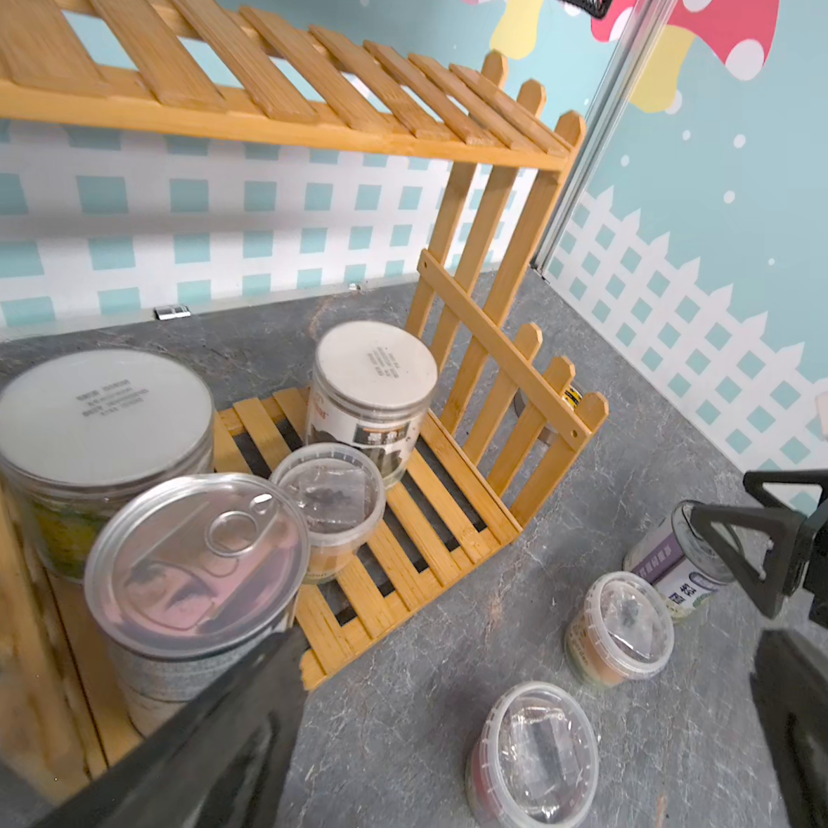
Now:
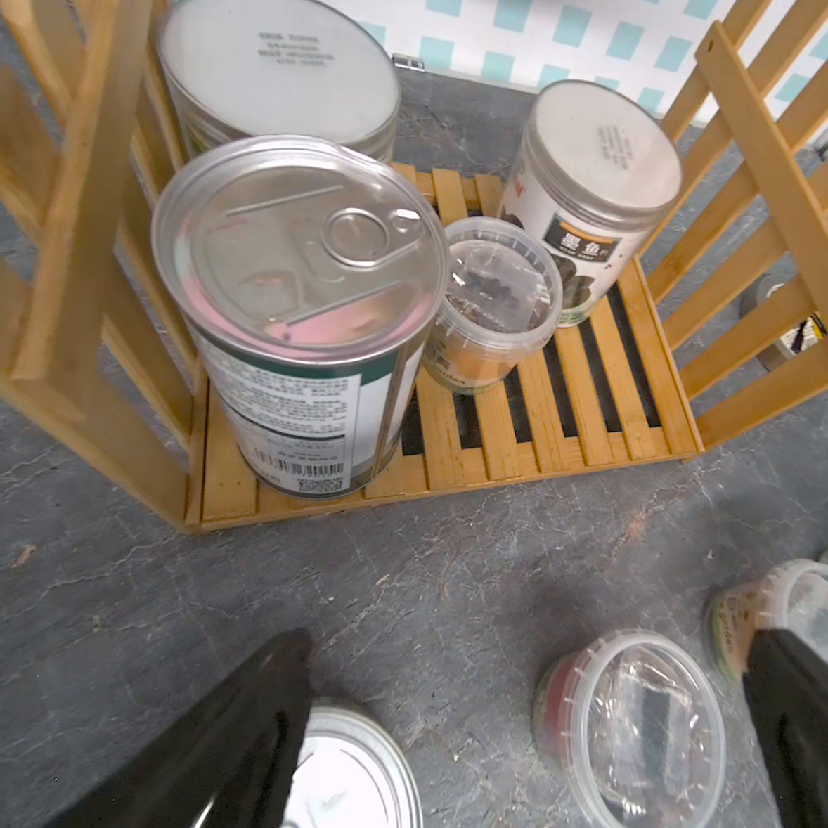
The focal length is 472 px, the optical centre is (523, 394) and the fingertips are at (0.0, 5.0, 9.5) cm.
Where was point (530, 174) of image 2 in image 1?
[328, 403]
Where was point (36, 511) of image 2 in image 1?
out of view
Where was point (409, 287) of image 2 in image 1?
[283, 548]
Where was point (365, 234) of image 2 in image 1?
[238, 527]
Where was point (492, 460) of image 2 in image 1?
[368, 622]
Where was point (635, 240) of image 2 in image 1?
[420, 417]
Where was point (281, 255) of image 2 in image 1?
[185, 573]
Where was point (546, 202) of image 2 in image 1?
[347, 419]
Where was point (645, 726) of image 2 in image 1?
[540, 749]
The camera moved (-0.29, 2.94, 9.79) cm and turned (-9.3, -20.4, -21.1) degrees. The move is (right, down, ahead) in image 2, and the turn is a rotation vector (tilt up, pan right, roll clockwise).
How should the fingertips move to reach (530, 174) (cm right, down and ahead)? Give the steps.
Same point in image 1: (328, 403)
Lens distortion: small, but non-square pixels can throw off triangulation
Depth by eye ~ 23.4 cm
Right of the camera ~ 0.3 cm
Down from the camera ~ -10.2 cm
Offset = (right, down, depth) - fingertips = (0.3, -10.2, 23.4) - (0.0, 5.0, 9.5) = (0.3, -15.2, 13.9) cm
Between the fingers? no
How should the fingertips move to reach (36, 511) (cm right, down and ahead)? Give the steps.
Same point in image 1: out of view, so can't triangulate
Depth by eye ~ 19.7 cm
Right of the camera ~ -20.4 cm
Down from the camera ~ 4.6 cm
Offset = (right, down, depth) - fingertips = (-20.4, 4.6, 19.7) - (0.0, 5.0, 9.5) = (-20.4, -0.4, 10.2) cm
Between the fingers? no
